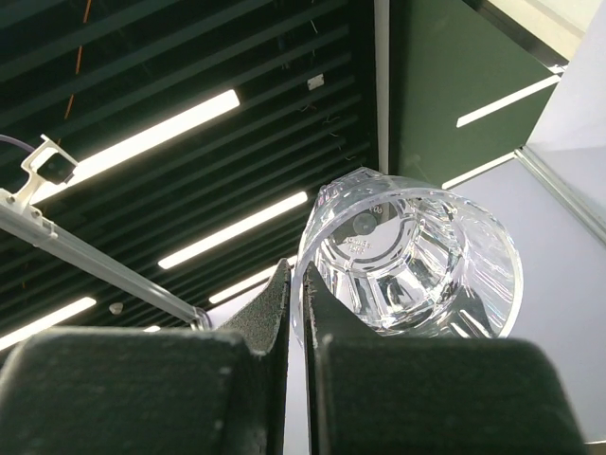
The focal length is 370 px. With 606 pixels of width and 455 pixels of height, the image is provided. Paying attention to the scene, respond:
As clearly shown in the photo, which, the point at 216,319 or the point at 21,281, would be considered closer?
the point at 216,319

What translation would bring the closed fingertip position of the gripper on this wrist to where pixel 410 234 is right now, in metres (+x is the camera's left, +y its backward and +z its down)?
(-0.055, -0.034, -0.014)

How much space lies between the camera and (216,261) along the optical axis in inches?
111.40

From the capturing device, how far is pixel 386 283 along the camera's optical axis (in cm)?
18.1

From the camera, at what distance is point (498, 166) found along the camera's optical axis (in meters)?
1.034

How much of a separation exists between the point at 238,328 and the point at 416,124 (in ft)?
7.423

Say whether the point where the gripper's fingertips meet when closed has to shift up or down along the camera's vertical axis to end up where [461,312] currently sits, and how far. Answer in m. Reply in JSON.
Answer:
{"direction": "down", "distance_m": 0.019}

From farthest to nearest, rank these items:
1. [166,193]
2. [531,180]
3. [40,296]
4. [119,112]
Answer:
[40,296], [166,193], [119,112], [531,180]

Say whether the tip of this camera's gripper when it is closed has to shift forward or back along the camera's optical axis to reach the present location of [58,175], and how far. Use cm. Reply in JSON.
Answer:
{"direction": "forward", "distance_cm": 37.5}

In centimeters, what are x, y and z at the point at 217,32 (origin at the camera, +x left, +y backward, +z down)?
(37.7, -159.1, -84.0)

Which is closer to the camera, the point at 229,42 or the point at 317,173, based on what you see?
the point at 229,42

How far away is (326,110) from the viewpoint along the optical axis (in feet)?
6.656

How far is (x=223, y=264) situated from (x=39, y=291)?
121.5cm

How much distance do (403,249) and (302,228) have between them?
279.0cm

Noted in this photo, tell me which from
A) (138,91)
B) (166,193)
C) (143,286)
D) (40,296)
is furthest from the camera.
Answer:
(40,296)

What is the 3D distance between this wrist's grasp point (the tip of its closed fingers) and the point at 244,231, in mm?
2555

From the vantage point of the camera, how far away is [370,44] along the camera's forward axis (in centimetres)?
175.0

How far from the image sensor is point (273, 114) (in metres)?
1.913

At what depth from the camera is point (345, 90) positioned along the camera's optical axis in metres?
2.056

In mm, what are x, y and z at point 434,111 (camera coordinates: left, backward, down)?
(-730, -2078, -652)

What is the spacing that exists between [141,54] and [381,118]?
1270 millimetres

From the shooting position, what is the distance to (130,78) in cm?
157.0

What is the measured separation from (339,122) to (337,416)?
7.278 ft

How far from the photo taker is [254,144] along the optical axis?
2.031m

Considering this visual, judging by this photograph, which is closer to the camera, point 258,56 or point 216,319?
point 216,319

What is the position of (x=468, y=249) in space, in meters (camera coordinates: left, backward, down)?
(-0.072, -0.163, 0.010)

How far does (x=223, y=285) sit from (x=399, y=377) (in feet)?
10.370
